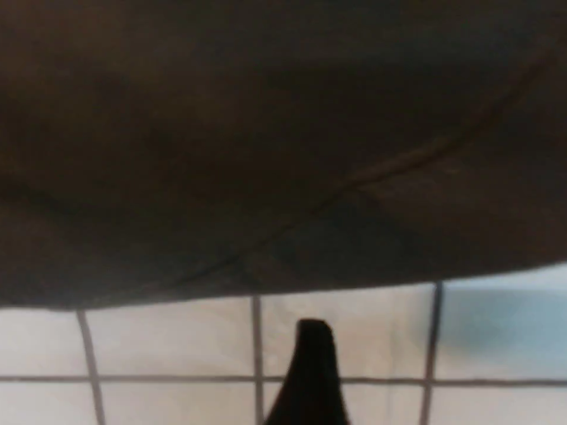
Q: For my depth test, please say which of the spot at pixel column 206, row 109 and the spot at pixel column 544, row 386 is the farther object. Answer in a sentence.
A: Between the spot at pixel column 544, row 386 and the spot at pixel column 206, row 109, the one that lies farther from the camera is the spot at pixel column 544, row 386.
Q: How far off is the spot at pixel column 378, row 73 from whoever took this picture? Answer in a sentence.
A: The spot at pixel column 378, row 73 appears at a camera distance of 0.118 m.
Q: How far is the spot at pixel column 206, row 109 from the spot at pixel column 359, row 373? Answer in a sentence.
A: Between the spot at pixel column 206, row 109 and the spot at pixel column 359, row 373, the distance is 0.085 m.
